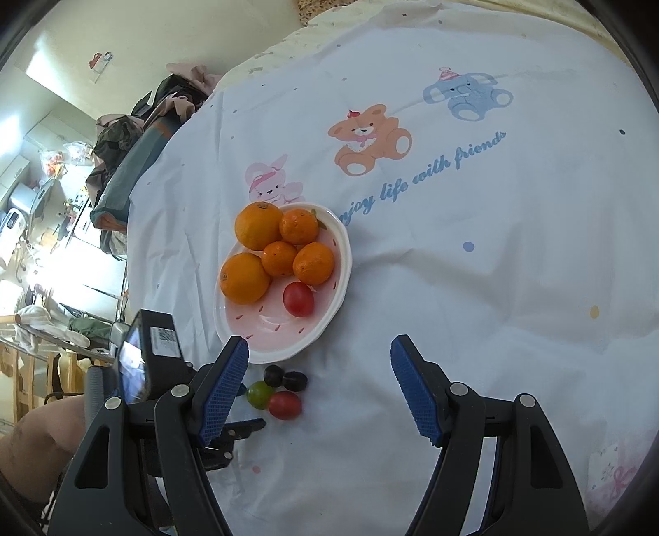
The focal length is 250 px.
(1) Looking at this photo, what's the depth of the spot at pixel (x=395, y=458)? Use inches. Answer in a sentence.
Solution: I'd estimate 6.2 in.
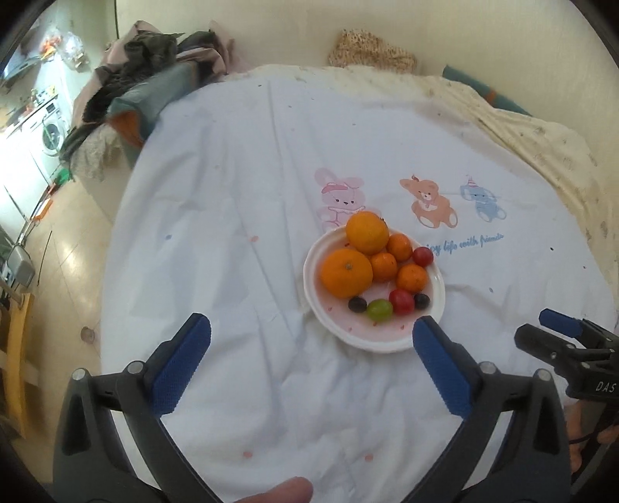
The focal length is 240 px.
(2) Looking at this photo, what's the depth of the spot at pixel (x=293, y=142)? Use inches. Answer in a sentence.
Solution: I'd estimate 18.3 in.
